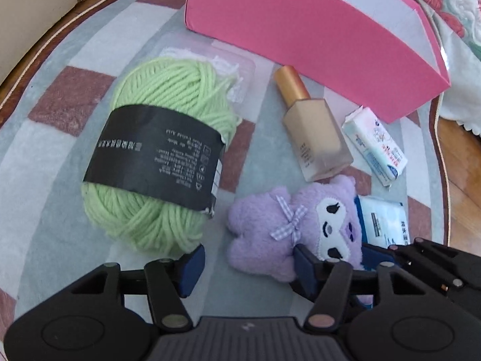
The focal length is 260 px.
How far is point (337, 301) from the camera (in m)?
0.074
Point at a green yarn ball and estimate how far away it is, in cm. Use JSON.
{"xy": [161, 161], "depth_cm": 12.4}
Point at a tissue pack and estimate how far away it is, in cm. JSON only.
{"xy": [374, 146], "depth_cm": 25.0}
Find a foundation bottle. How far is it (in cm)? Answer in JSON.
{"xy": [315, 127], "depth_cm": 21.8}
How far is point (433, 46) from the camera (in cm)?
22.9
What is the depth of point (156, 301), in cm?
7.4
